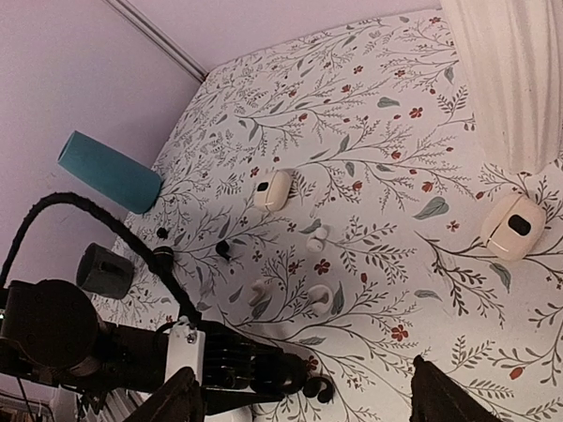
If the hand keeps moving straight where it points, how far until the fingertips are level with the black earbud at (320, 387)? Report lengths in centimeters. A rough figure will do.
About 11 centimeters

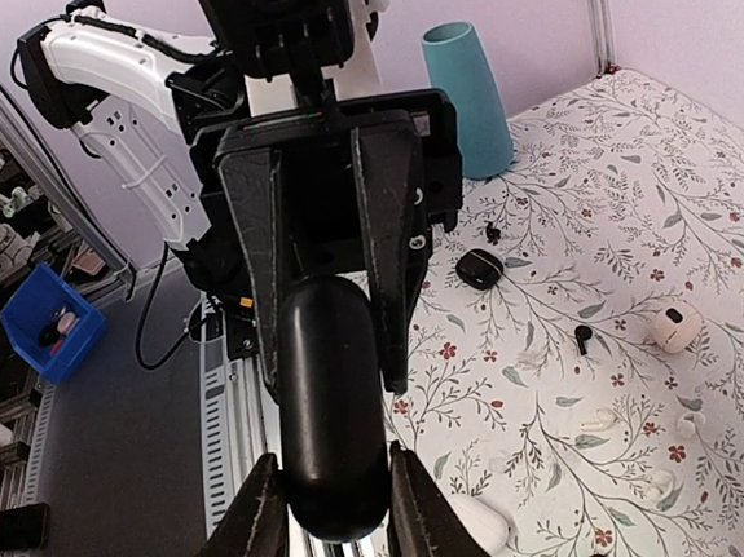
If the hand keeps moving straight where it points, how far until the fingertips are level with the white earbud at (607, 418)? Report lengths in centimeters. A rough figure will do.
About 16 centimeters

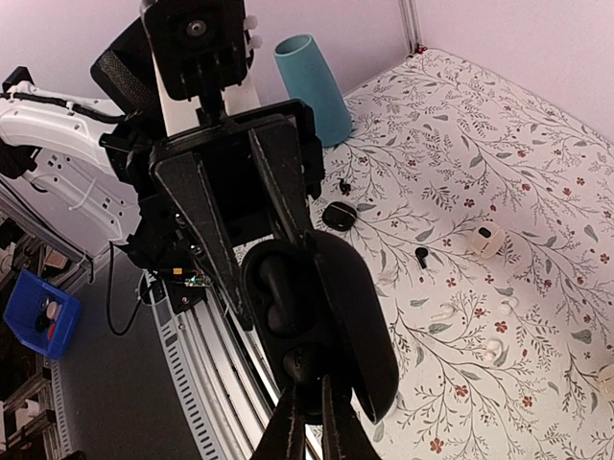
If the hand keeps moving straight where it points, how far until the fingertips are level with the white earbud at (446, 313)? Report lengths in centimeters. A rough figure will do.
About 24 centimeters

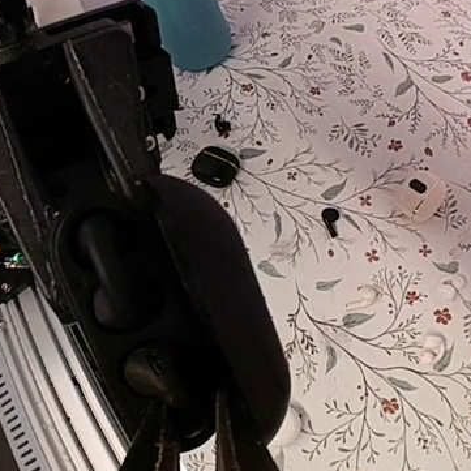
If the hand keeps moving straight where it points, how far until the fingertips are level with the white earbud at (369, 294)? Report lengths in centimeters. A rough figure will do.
About 24 centimeters

